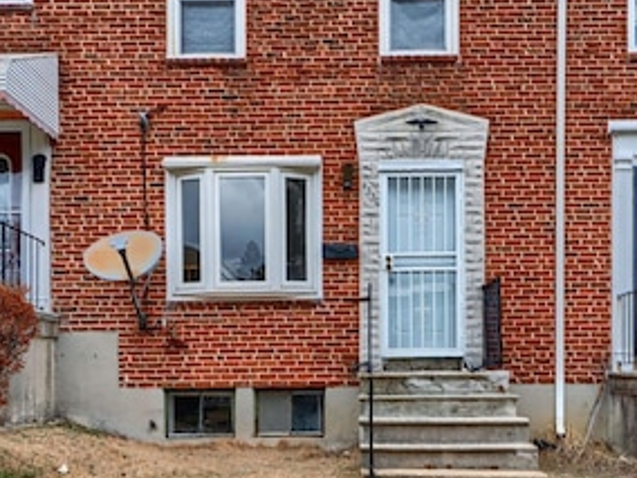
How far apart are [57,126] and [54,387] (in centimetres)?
282

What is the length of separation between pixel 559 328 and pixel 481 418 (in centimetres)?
217

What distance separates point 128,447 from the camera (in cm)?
940

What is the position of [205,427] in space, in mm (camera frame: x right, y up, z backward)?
(-1248, -2086, -10323)

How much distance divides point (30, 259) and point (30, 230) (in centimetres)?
32

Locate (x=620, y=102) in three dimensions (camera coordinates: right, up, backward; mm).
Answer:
(3318, 1501, -10216)

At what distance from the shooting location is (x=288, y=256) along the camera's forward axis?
33.8 ft

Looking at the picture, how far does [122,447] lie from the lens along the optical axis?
9.26 meters

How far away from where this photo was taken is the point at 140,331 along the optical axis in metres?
10.3

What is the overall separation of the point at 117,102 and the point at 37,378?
122 inches

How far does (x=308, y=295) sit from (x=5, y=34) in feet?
14.4

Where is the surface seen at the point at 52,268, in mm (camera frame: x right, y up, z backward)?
(-2912, -325, -10373)

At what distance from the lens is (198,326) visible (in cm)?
1023

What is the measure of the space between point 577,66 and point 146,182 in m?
4.91

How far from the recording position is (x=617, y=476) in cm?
836

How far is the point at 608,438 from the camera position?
9.75m

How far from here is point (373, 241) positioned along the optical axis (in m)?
10.2

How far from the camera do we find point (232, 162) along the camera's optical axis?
33.7 feet
